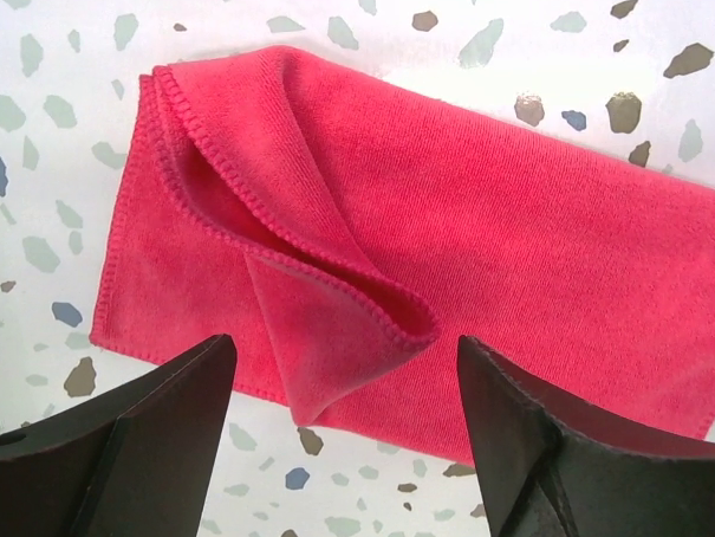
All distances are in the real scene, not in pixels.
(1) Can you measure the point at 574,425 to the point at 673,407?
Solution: The distance is about 176 millimetres.
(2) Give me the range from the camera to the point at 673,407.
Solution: Roughly 209 millimetres from the viewpoint.
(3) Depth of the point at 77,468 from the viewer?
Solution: I'd estimate 67 millimetres.
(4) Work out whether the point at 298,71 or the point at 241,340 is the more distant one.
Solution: Looks like the point at 241,340.
